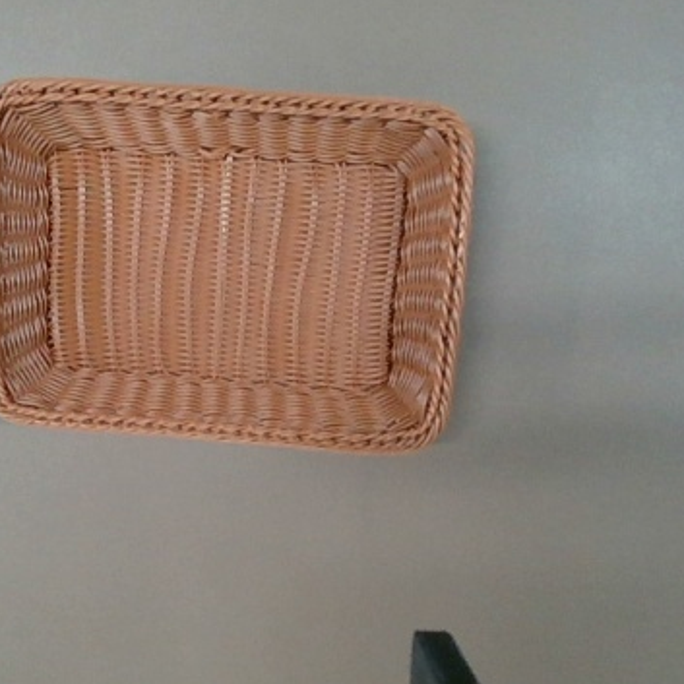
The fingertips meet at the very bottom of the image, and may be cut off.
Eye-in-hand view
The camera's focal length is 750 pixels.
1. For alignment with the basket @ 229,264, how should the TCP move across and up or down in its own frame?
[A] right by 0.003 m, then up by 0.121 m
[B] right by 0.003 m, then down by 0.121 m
[A]
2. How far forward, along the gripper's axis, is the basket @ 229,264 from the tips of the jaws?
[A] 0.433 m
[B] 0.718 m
[A]
